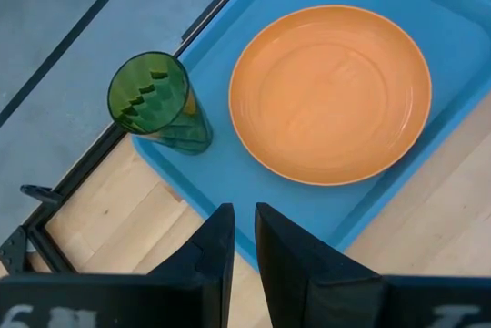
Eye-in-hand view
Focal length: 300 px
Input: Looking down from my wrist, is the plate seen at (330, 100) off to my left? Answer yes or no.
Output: No
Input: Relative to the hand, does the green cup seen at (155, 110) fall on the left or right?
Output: Left
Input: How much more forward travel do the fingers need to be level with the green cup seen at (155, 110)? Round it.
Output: 11 inches
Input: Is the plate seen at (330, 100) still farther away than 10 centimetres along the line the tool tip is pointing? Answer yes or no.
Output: Yes
